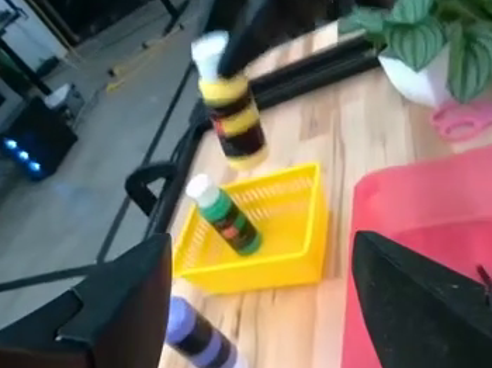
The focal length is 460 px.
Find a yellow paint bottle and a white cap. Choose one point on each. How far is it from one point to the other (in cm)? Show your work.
Yellow paint bottle: pixel (227, 93), depth ≈ 30.6 cm
White cap: pixel (207, 47), depth ≈ 30.0 cm
Gap in the image plane ≈ 3.2 cm
Depth gap = 30.6 - 30.0 = 0.6 cm
Straight-line distance = √(gap in the image plane² + depth gap²) = √(3.2² + 0.6²) = 3.3 cm
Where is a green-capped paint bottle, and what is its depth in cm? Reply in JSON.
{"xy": [217, 207], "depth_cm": 44.9}
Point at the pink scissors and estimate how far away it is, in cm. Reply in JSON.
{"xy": [460, 121], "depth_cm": 45.3}
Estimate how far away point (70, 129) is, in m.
3.859
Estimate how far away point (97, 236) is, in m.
2.558
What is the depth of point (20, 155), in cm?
349.7
